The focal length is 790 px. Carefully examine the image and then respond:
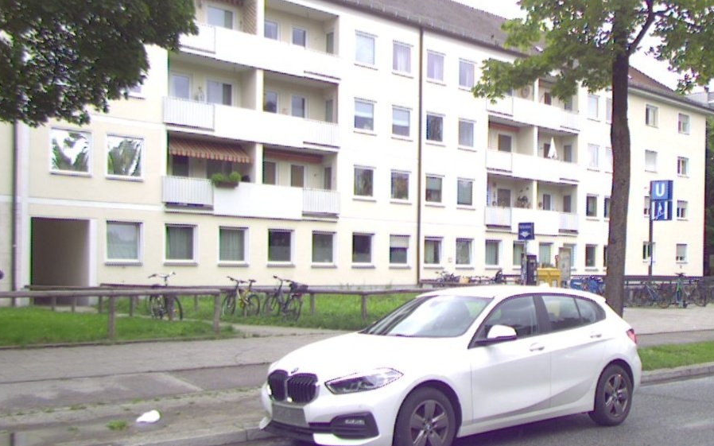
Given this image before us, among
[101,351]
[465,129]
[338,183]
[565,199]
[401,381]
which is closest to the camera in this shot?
[401,381]

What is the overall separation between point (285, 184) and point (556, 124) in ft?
58.5

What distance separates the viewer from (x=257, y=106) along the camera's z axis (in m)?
32.6

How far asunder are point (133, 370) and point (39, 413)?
93.8 inches

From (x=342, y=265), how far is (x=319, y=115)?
6.60 meters

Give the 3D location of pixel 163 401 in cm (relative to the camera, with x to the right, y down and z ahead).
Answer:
(-213, 190, 879)

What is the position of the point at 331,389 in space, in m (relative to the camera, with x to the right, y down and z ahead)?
(-0.20, 1.30, 6.36)

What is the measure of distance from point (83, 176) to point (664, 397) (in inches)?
911

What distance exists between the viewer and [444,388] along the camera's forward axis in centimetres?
675

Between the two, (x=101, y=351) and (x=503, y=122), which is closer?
(x=101, y=351)

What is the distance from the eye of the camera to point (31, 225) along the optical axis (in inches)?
1315

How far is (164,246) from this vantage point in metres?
30.0

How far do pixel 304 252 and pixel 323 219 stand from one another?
65.7 inches

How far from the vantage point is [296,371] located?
669 centimetres

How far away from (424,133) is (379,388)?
107ft

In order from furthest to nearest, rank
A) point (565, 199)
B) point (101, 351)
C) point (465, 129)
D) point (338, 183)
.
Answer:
point (565, 199), point (465, 129), point (338, 183), point (101, 351)

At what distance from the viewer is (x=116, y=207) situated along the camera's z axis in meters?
28.9

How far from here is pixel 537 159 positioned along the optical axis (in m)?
43.3

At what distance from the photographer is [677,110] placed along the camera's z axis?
52.8 metres

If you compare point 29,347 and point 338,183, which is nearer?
point 29,347

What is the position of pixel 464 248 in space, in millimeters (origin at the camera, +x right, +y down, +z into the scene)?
(5612, 1259, 40566)

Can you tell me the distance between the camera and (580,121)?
46.0 m

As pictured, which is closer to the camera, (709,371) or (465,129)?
(709,371)
